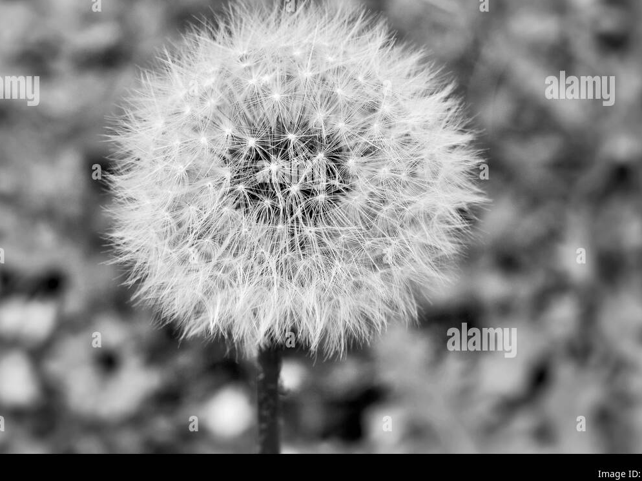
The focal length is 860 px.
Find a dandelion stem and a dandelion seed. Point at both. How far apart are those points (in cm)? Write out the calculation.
Dandelion stem: at (269, 398), depth ≈ 10.8 cm
Dandelion seed: at (305, 212), depth ≈ 9.9 cm
Difference in the image plane ≈ 2.4 cm
Depth difference = 10.8 − 9.9 = 0.9 cm
Distance = √(difference in the image plane² + depth difference²) = √(2.4² + 0.9²) = 2.6 cm
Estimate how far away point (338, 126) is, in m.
0.099
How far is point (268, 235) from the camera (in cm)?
9.9
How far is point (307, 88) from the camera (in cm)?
10.1
